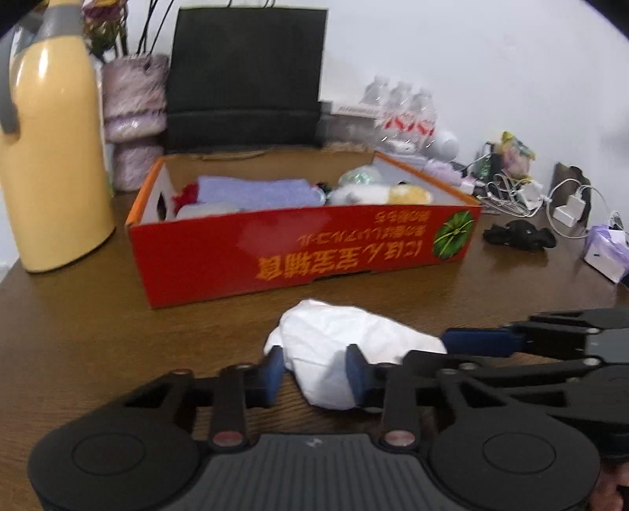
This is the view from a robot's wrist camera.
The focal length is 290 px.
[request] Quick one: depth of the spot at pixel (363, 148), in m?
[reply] Roughly 0.490 meters.
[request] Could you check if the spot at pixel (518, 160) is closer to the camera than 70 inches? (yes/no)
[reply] Yes.
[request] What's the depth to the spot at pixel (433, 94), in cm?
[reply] Roughly 56.0 centimeters.
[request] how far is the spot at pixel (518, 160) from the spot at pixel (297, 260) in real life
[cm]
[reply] Roughly 89.2 centimeters.
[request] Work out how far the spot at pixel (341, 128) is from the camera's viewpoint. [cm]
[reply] Roughly 45.5 centimeters.
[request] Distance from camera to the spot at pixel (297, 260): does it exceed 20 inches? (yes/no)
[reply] No.
